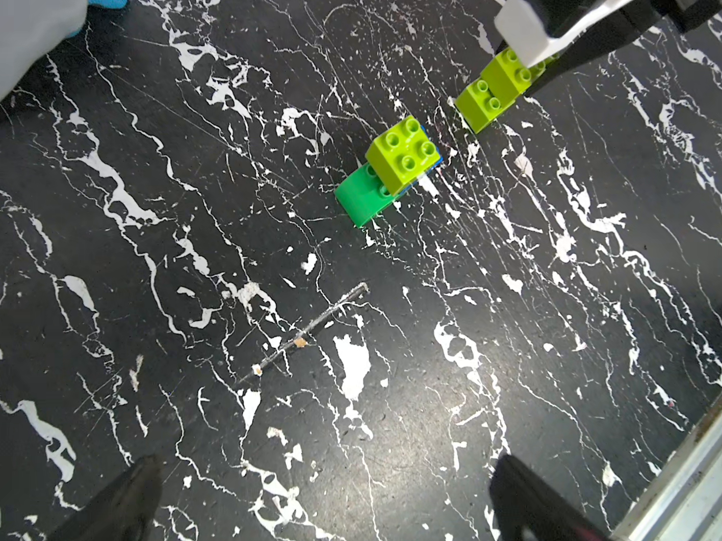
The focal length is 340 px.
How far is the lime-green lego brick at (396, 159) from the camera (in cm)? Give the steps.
Real span ≈ 3.6 cm
Edge pixels: (377, 173), (427, 137)
Span in the image = √((427 − 377)² + (173 − 137)²) = 62 px
Distance from the camera = focal length × real span ÷ span in the image = 340 × 3.6 ÷ 62 = 19.7 cm
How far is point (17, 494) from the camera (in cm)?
19.7
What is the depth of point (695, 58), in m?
0.344
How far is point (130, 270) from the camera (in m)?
0.224
